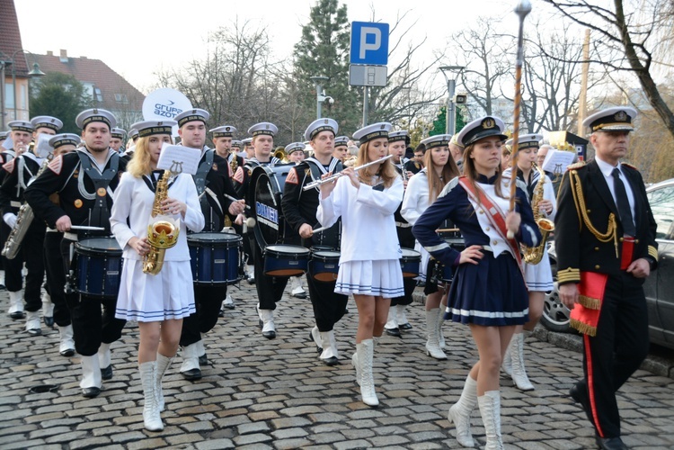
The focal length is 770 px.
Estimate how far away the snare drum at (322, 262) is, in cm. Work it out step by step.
Edges: (323, 247), (323, 282)
Real span ≈ 30.4 cm
Span in pixels = 282 − 247 = 35 px
Distance = focal length × real span ÷ span in pixels = 770 × 30.4 ÷ 35 = 668.8 cm
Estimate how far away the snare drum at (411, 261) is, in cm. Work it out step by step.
Edges: (410, 249), (410, 278)
Real span ≈ 26.2 cm
Span in pixels = 278 − 249 = 29 px
Distance = focal length × real span ÷ span in pixels = 770 × 26.2 ÷ 29 = 695.7 cm
